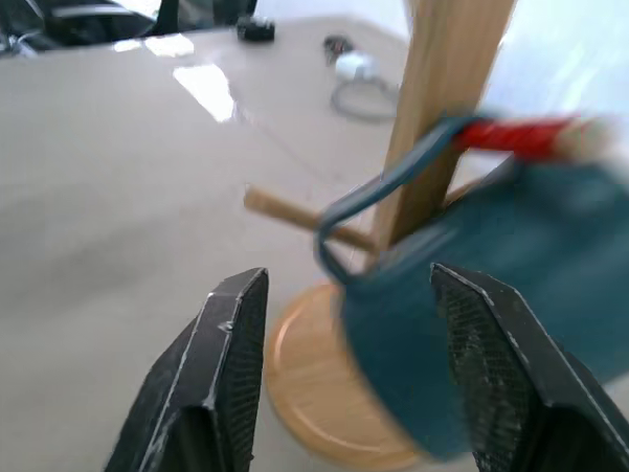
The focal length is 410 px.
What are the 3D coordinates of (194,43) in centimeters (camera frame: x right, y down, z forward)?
(-18.7, -30.0, 63.3)

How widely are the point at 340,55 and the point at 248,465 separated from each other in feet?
2.10

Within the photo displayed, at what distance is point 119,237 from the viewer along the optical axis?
0.32m

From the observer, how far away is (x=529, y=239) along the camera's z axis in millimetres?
121

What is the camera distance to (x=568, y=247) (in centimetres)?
11.5

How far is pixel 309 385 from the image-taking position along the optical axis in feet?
0.78

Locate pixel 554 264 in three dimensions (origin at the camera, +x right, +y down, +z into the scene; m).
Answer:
(0.067, 0.008, 0.115)

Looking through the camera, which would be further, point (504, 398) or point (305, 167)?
point (305, 167)

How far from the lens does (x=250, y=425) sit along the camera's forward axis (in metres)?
0.07

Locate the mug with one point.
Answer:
[407, 334]

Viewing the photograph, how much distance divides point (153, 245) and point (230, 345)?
0.27 m

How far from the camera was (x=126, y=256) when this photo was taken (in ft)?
1.00

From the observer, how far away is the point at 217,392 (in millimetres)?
60

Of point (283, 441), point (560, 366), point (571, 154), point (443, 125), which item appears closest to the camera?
point (560, 366)

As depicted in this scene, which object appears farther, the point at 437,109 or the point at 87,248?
the point at 87,248

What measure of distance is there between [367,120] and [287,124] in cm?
9.8

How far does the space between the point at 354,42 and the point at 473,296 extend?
0.69 meters

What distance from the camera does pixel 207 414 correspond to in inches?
2.31
